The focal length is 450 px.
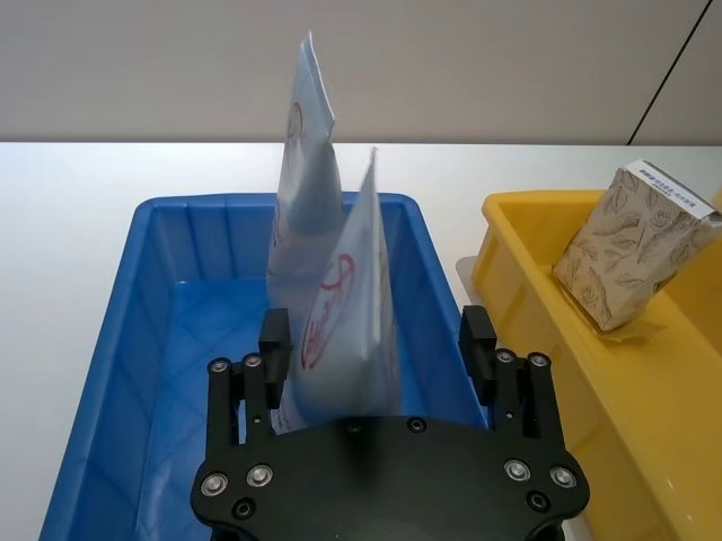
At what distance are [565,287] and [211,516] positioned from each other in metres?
0.34

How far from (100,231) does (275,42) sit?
0.731 ft

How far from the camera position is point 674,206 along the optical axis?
27.4 cm

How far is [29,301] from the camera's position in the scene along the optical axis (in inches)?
11.95

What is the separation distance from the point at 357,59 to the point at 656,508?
408mm

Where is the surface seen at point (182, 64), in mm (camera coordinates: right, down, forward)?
(-157, -183, 388)

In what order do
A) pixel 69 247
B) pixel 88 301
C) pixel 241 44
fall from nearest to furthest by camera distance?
1. pixel 88 301
2. pixel 69 247
3. pixel 241 44

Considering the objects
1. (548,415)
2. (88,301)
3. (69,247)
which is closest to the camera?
(548,415)

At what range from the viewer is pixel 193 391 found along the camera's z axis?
0.27 metres

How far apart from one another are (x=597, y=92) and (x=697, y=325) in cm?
31.2

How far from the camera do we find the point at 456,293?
356 mm

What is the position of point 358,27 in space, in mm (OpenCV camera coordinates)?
(-2, -224, 404)

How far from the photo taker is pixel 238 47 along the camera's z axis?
39.1 cm

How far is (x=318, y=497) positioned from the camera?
0.337ft

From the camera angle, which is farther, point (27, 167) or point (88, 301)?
point (27, 167)

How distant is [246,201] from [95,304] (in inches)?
5.14

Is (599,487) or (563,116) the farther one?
(563,116)

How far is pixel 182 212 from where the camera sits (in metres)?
0.30

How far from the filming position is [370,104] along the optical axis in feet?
1.52

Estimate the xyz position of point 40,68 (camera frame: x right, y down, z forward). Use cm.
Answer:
(-26.5, -16.9, 36.5)

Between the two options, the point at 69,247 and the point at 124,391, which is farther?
the point at 69,247

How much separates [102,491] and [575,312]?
0.33 metres

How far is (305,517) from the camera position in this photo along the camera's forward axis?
98mm
